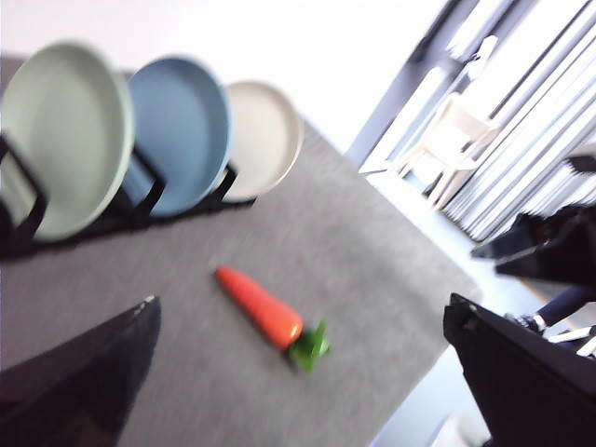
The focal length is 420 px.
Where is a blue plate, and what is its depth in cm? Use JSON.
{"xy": [182, 120], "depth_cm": 55.7}
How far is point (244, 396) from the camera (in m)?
0.443
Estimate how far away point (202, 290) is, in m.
0.520
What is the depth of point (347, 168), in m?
1.030
